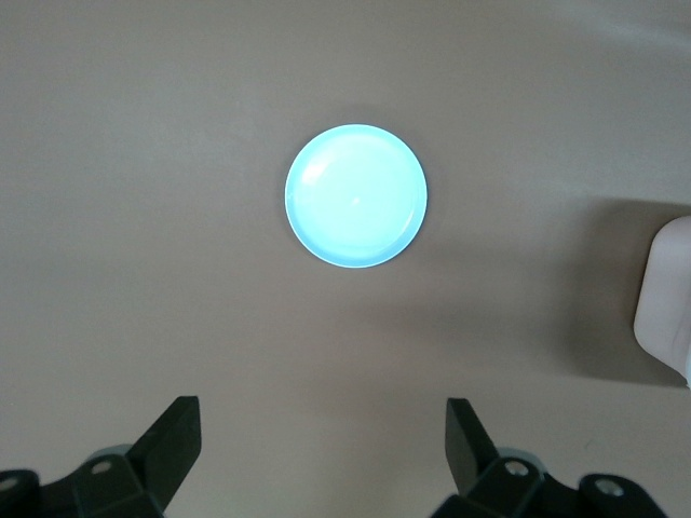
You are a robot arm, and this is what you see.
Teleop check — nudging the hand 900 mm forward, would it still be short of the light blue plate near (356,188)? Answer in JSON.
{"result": false}
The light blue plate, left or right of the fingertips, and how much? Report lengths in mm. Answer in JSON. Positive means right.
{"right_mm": 20}
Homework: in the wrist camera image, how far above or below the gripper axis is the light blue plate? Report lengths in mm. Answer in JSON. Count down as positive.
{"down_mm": -127}
